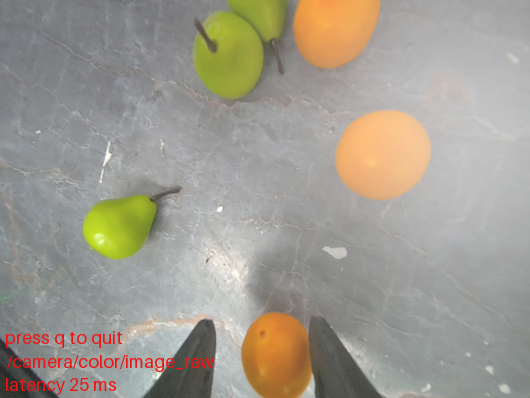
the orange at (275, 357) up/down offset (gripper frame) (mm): 4 down
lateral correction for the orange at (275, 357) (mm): 7 right
